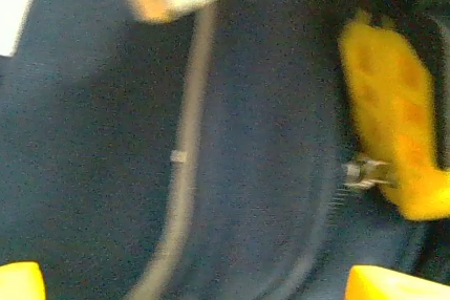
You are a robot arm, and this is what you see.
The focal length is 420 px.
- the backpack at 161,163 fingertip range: 0.076 m
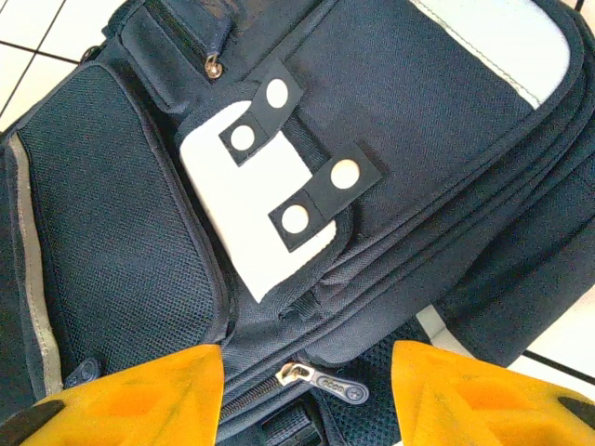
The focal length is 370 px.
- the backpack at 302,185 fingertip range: 0.110 m
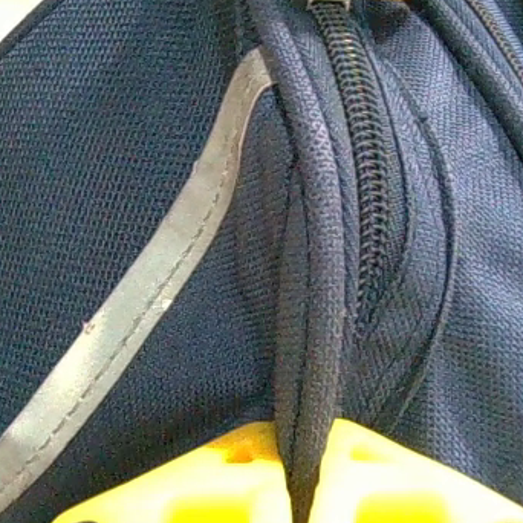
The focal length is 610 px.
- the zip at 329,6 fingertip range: 0.074 m
